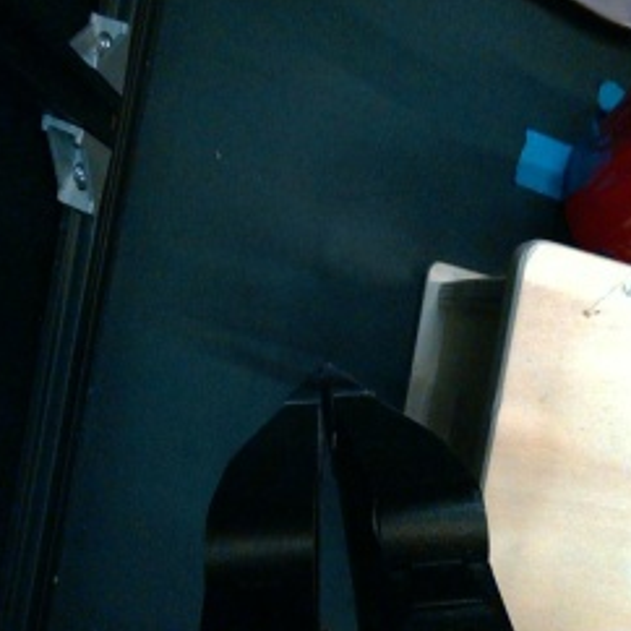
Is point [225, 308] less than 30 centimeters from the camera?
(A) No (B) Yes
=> B
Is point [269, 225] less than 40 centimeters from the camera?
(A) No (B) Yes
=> B
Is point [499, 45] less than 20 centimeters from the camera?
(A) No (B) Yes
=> A
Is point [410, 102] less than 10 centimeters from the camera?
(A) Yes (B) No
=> B
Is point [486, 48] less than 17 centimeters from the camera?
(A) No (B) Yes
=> A
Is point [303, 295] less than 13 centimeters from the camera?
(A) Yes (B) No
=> B
